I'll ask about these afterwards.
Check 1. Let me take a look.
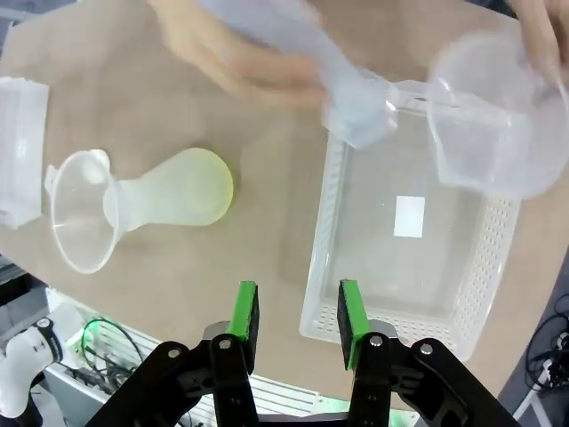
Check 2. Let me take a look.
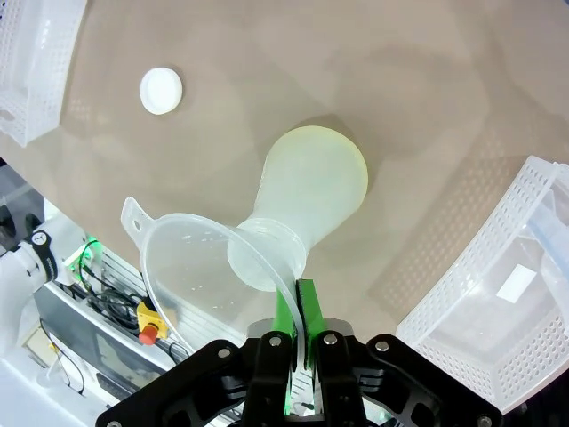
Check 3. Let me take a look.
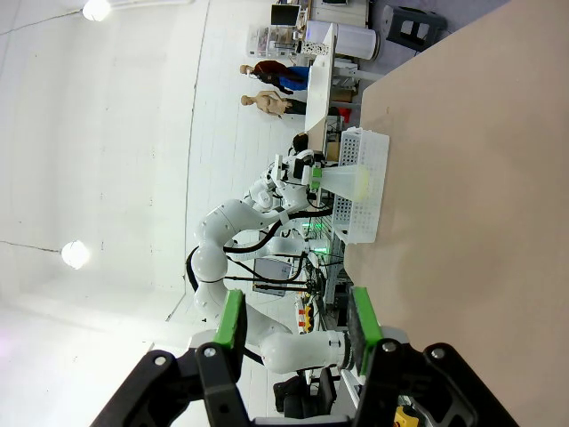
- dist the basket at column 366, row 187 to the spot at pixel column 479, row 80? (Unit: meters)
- 0.406 meters
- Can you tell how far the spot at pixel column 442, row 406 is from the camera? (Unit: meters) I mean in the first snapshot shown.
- 0.078 meters
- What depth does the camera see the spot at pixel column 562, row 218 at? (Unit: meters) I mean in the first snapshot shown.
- 0.324 meters
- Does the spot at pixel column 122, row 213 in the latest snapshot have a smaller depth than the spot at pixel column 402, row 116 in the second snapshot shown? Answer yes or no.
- no
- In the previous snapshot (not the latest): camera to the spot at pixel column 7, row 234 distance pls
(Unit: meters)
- 2.289 meters
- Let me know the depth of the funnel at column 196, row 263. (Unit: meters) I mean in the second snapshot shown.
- 0.168 meters
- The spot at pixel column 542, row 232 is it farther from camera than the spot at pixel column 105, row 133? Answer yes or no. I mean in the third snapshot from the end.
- no
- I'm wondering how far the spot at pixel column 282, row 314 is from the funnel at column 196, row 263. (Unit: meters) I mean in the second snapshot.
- 0.067 meters
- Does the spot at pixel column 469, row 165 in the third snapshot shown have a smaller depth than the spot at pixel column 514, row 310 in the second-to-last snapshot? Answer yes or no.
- no
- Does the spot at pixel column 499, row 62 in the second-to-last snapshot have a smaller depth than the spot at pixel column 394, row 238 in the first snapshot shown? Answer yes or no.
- yes
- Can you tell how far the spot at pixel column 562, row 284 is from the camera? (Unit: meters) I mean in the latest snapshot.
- 0.221 meters
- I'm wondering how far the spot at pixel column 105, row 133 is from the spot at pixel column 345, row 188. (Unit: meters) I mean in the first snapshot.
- 0.384 meters
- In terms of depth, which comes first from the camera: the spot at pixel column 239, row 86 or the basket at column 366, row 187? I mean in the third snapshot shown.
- the basket at column 366, row 187
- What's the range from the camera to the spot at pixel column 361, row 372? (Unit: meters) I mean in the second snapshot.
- 0.096 meters
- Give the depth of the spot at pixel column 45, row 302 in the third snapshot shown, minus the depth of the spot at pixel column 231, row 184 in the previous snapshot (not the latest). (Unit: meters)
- 3.295 meters
